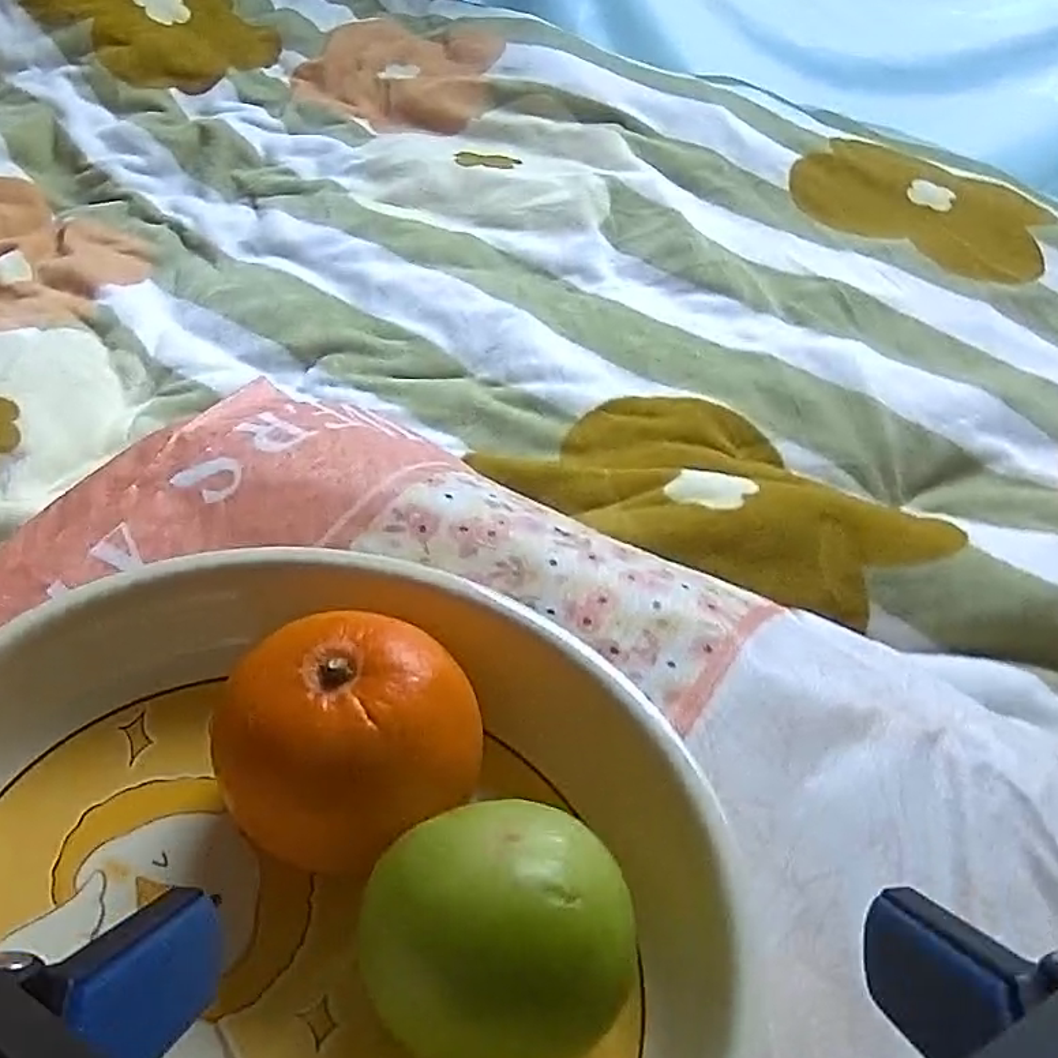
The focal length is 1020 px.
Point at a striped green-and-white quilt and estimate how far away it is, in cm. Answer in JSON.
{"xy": [102, 168], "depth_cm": 81.2}
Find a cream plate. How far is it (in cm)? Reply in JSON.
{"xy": [49, 771], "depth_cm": 22.6}
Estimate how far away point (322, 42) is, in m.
1.02
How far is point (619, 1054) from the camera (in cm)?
19.2
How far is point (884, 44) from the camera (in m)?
1.14
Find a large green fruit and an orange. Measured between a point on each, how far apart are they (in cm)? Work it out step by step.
Large green fruit: at (496, 925), depth ≈ 16.9 cm
Orange: at (345, 721), depth ≈ 19.5 cm
Difference across the image ≈ 4.5 cm
Depth difference = 19.5 − 16.9 = 2.6 cm
Total distance = √(difference across the image² + depth difference²) = √(4.5² + 2.6²) = 5.2 cm
